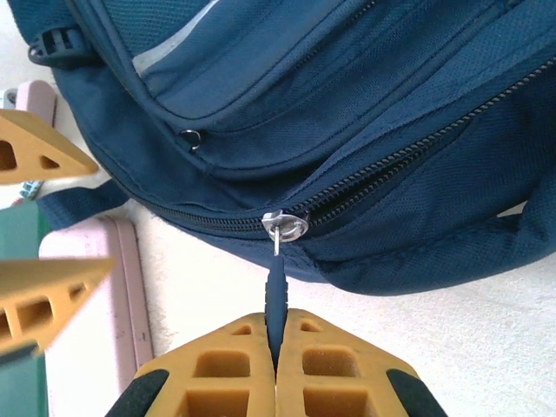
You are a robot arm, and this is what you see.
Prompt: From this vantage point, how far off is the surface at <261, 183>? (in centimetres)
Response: 13.3

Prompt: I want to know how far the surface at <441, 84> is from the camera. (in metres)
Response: 0.092

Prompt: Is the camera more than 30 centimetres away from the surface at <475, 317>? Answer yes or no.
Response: no

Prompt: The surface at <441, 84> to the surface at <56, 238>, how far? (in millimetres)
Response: 250

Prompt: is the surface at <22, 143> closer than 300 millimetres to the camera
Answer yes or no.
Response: yes

